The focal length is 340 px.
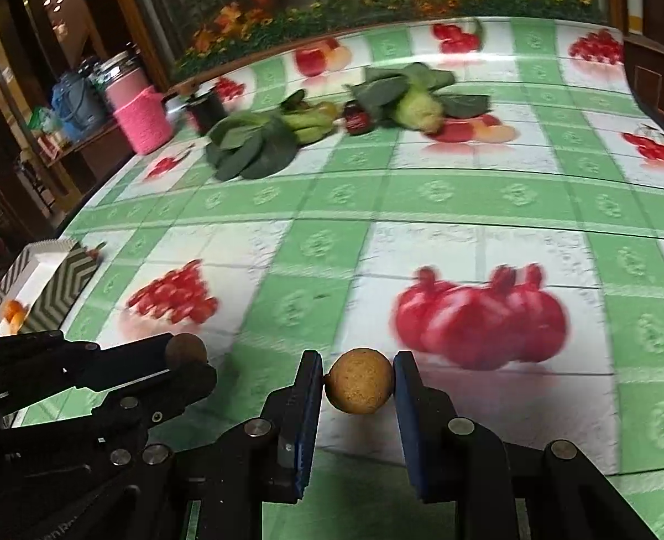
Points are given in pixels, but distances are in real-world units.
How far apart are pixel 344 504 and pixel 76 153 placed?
7.629 feet

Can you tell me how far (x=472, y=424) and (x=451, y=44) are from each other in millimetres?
447

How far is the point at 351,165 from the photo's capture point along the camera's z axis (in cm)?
27.5

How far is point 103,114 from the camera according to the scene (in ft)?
4.151

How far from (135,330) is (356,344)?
0.526 ft

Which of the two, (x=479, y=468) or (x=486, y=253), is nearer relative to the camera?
(x=479, y=468)

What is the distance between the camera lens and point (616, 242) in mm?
153

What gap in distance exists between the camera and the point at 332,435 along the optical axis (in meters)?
0.134

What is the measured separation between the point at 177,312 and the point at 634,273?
0.935 feet

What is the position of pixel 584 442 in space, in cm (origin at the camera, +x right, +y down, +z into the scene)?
(10.1, 7.0, 9.7)

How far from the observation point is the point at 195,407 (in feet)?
0.526

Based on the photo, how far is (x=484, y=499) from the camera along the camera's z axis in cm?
5.0

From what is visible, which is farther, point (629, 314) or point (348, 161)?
point (348, 161)

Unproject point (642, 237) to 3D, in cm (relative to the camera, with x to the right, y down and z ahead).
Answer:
(19.4, -2.2, 14.7)

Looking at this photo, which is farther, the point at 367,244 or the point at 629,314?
the point at 367,244

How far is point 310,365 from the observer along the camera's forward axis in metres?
0.110

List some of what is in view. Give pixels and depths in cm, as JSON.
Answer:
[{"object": "dark red fruit", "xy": [357, 119], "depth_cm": 30.7}, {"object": "lighter tan round fruit", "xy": [361, 382], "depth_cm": 10.8}, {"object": "black cup", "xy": [205, 107], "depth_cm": 42.7}, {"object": "tray", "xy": [67, 284], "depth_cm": 25.3}, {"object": "table", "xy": [459, 198], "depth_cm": 21.3}, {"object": "pink jar", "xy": [141, 115], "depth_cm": 45.7}]

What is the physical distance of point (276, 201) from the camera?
26.6cm
